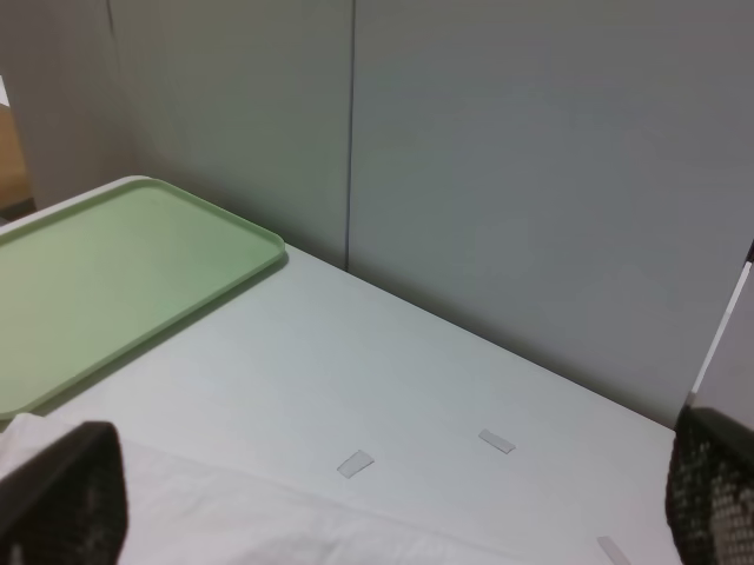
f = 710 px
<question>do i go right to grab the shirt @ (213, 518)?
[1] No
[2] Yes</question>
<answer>[1] No</answer>
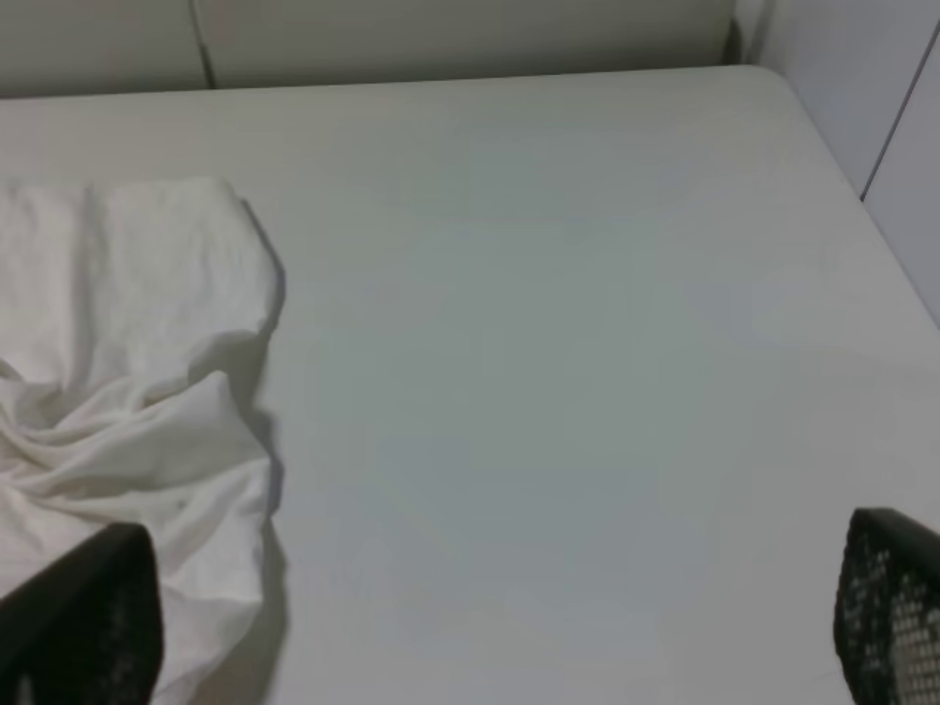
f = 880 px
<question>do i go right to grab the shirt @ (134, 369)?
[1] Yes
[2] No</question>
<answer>[2] No</answer>
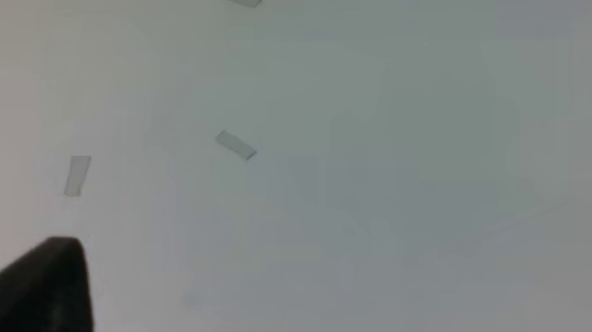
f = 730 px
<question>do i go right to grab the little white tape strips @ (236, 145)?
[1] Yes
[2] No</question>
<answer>[2] No</answer>
